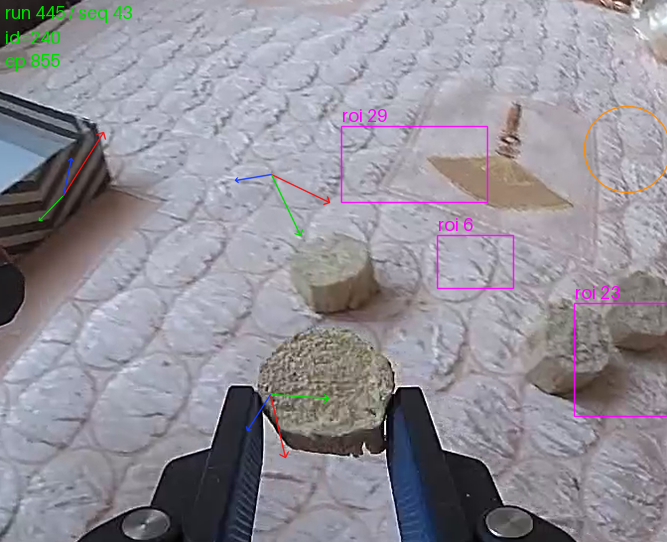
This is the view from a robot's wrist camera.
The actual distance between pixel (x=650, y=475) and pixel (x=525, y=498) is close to 4.7 cm.
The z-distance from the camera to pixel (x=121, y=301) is 24.1 cm.
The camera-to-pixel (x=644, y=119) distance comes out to 34.6 cm.
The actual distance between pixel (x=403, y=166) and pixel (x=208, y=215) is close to 10.2 cm.
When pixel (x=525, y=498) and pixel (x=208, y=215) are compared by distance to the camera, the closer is pixel (x=525, y=498).
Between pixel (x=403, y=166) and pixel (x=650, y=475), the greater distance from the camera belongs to pixel (x=403, y=166).
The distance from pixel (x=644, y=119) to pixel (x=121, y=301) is 32.3 cm.
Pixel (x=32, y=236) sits 26.0 cm from the camera.
